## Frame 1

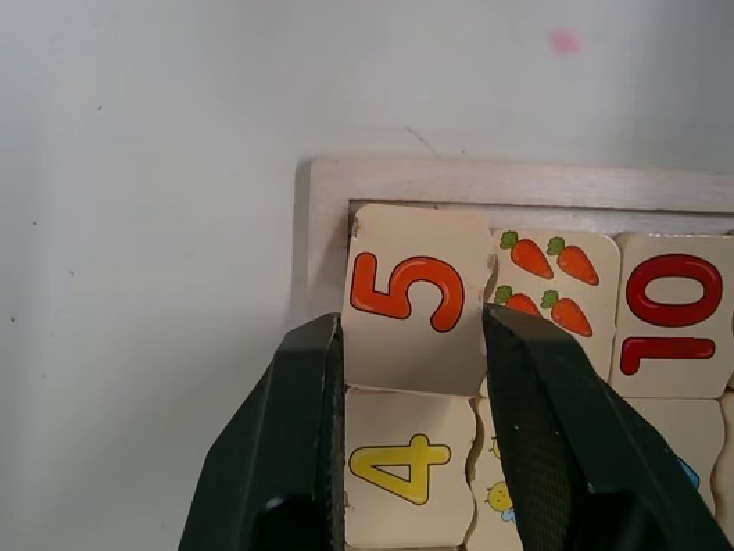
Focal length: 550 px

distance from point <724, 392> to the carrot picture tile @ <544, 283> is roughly 4.9 cm
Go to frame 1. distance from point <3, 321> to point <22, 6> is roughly 6.4 cm
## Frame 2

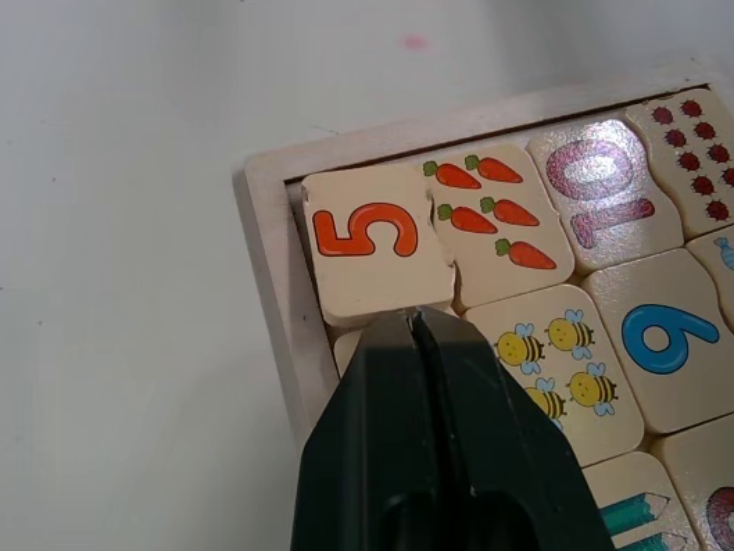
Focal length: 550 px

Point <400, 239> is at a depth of 11.7 cm.
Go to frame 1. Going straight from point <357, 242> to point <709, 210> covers 7.7 cm.
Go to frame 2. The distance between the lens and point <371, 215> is 12.0 cm.
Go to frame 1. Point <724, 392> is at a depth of 12.1 cm.
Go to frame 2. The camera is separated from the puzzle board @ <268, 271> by 11.9 cm.
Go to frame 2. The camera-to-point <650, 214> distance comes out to 12.5 cm.
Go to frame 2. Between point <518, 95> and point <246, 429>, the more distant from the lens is point <518, 95>.
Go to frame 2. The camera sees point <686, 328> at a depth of 11.6 cm.
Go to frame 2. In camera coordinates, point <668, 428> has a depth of 10.8 cm.
